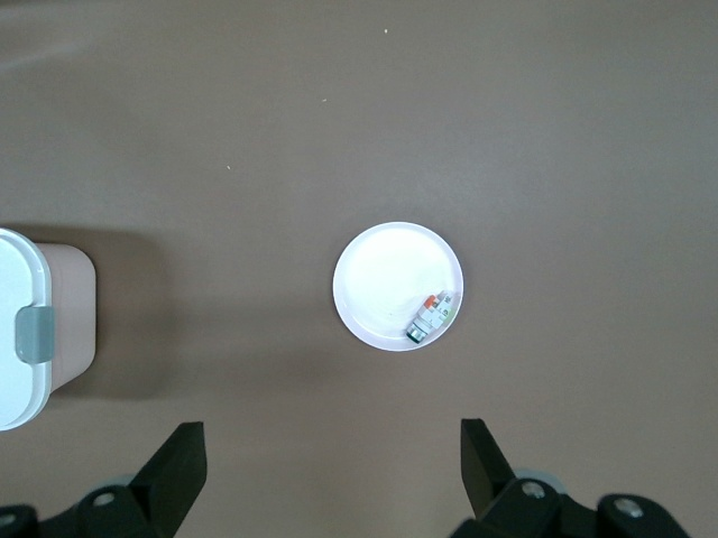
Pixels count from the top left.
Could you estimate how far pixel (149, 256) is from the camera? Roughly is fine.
64 cm
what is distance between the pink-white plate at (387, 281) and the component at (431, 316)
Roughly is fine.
8 cm
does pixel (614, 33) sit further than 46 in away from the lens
no
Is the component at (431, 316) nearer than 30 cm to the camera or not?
no
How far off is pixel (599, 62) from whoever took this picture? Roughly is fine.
61 cm
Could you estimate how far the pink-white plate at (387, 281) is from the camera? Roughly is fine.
63 cm
